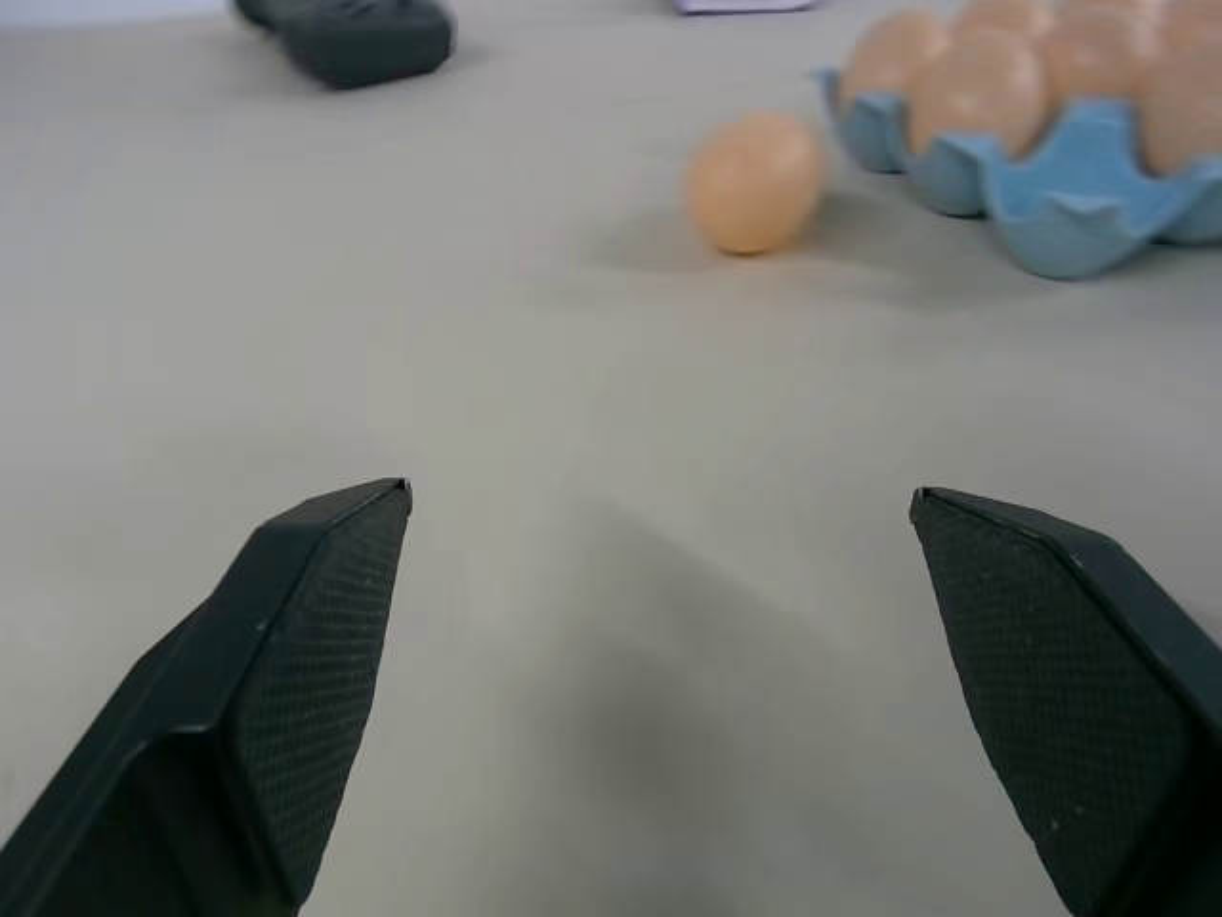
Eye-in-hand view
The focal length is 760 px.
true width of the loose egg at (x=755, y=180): 4.3 cm
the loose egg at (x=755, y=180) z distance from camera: 22.4 cm
